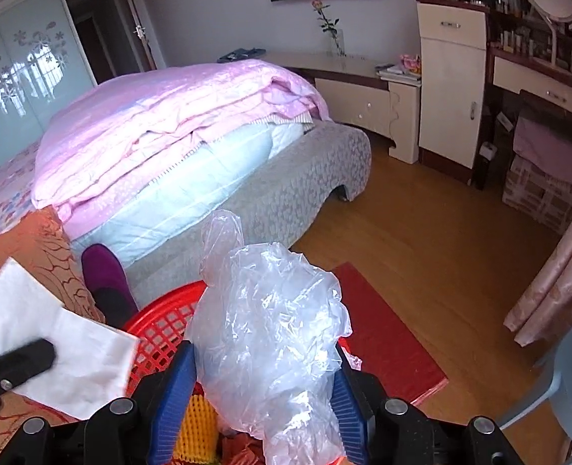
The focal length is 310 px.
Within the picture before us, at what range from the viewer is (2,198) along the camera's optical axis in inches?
35.61

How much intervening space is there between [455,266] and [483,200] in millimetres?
448

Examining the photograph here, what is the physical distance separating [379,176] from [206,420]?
49.08 inches

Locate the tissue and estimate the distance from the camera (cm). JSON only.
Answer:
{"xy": [61, 344], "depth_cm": 12.1}

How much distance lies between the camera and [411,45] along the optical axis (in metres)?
1.32

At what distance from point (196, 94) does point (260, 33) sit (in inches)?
72.63

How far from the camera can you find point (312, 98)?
101.2cm

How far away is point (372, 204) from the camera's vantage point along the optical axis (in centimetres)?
117.9

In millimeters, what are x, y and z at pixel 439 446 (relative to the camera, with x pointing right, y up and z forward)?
(41, -52, 57)

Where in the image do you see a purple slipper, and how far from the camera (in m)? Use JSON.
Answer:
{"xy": [106, 284], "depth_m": 0.600}

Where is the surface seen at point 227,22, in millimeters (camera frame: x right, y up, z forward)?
(-464, 1909, 2276)

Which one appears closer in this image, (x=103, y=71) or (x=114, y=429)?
(x=114, y=429)

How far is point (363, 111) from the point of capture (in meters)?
1.43

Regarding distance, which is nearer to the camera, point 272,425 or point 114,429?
point 114,429

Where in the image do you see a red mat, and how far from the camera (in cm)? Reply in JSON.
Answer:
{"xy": [383, 334], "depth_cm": 39.1}

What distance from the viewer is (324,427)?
7.9 centimetres

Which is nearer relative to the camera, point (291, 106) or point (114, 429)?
point (114, 429)

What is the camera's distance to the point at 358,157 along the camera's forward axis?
3.534 feet

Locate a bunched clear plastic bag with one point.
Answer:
(270, 339)

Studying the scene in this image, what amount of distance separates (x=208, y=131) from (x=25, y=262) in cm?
61.4

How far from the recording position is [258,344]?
8.8 cm
